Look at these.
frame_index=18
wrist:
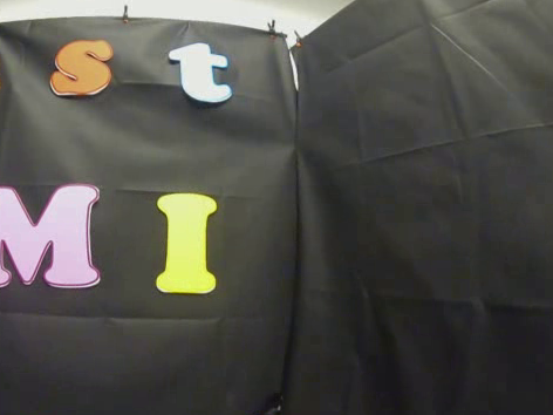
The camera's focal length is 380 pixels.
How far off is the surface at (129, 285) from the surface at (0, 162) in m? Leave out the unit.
0.565
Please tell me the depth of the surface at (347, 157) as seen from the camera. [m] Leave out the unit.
1.077
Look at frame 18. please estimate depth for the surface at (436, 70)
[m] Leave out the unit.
0.843
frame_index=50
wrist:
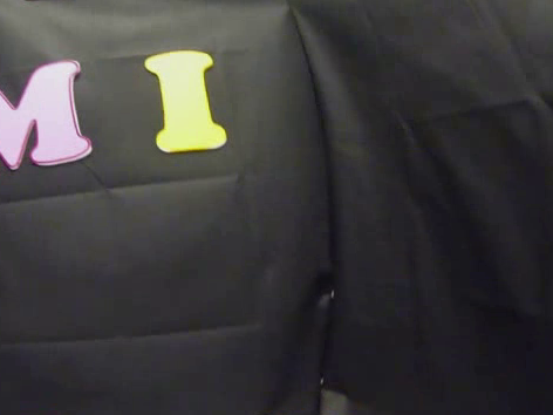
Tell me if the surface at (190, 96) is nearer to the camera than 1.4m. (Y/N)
Y.
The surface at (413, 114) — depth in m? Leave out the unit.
0.742
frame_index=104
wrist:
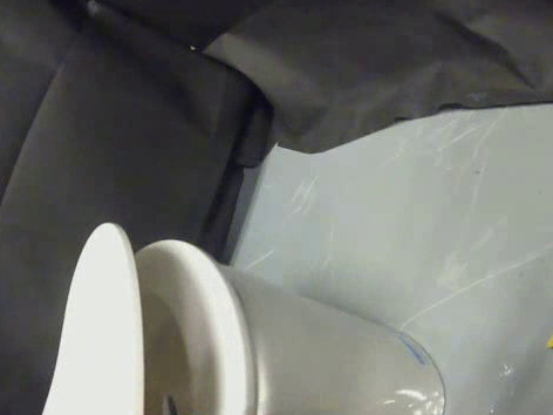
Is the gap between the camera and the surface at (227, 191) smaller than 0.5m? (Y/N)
N.
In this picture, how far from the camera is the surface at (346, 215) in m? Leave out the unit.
0.876
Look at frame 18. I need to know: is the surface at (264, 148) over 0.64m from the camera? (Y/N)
Y.
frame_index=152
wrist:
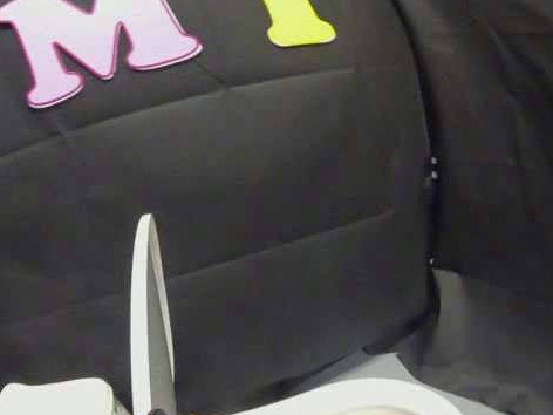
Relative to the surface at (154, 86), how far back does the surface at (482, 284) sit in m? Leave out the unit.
0.400
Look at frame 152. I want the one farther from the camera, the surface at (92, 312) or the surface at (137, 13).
surface at (92, 312)
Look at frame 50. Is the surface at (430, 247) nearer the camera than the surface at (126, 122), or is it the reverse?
surface at (430, 247)
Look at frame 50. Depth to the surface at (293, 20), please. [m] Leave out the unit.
1.035
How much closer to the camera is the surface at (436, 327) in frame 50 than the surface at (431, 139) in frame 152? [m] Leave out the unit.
0.328
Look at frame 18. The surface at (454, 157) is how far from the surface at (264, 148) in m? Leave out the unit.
0.611
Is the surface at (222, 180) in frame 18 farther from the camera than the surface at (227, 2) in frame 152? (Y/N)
Y.
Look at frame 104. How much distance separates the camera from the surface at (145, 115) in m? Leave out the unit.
0.911
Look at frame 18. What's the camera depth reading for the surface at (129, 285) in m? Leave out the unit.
0.932
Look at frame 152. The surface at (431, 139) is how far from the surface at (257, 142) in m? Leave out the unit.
0.565
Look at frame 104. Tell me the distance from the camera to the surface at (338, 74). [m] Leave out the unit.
0.862
